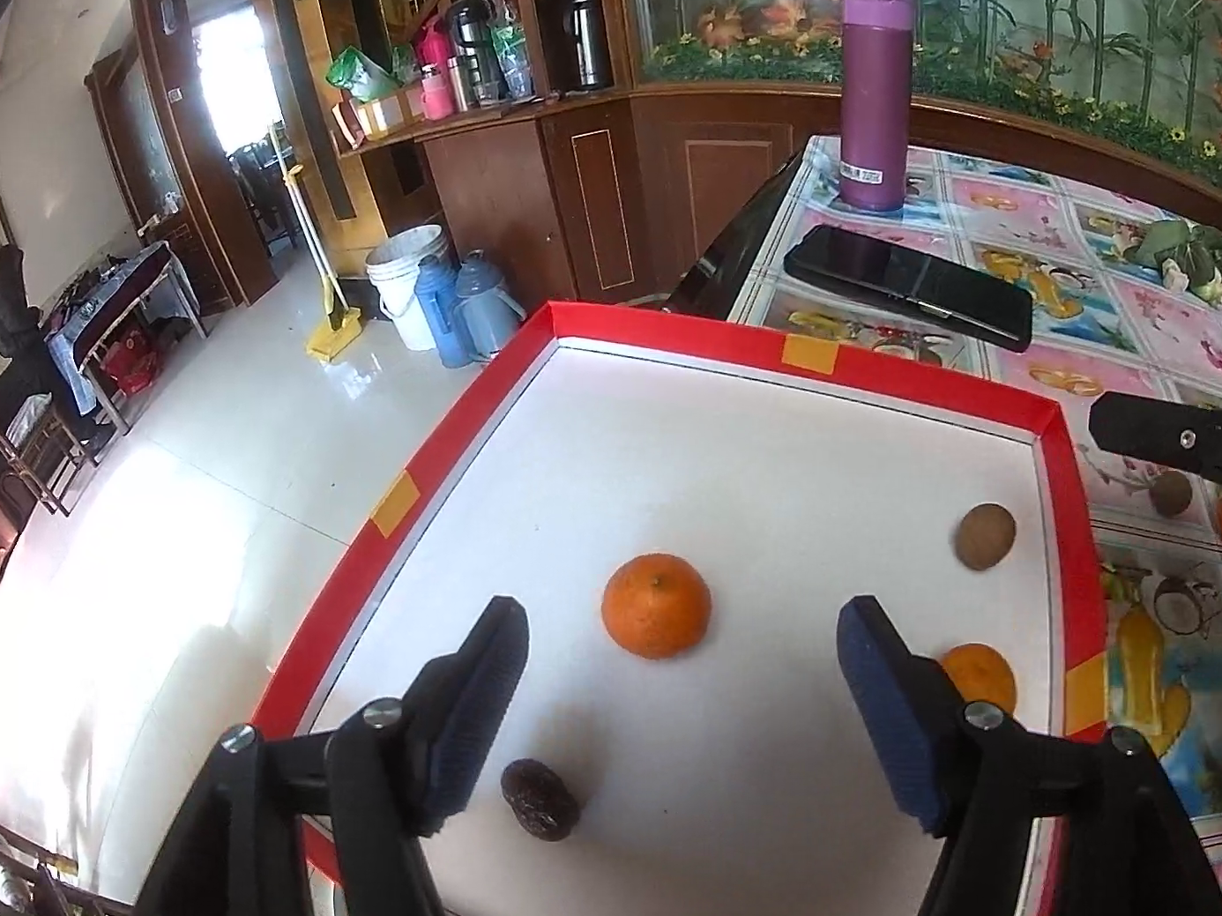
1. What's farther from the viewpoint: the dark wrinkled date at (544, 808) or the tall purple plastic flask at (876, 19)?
The tall purple plastic flask, it's more distant.
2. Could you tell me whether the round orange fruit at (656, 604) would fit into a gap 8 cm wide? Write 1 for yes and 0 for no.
1
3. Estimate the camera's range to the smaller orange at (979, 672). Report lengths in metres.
Roughly 0.134 m.
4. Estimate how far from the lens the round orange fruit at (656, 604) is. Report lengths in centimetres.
Depth: 15.2 cm.
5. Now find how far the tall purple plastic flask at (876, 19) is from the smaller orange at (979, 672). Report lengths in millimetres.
I get 456 mm.
